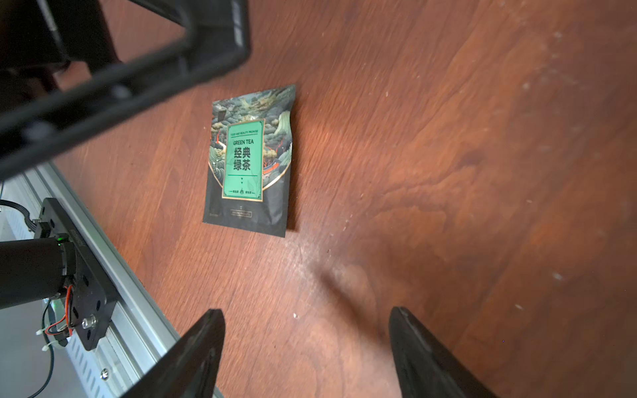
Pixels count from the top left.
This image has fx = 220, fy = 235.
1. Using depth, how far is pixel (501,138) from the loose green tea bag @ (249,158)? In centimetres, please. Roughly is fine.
14 centimetres.
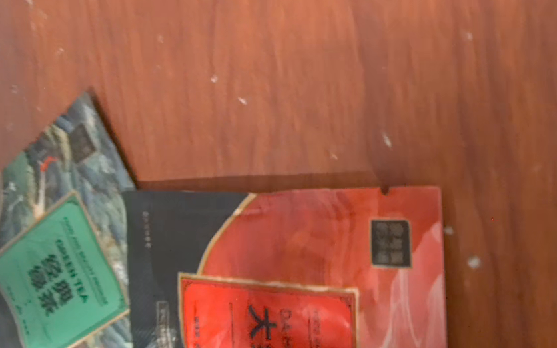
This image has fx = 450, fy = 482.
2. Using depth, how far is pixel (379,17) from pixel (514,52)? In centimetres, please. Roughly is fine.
3 centimetres.
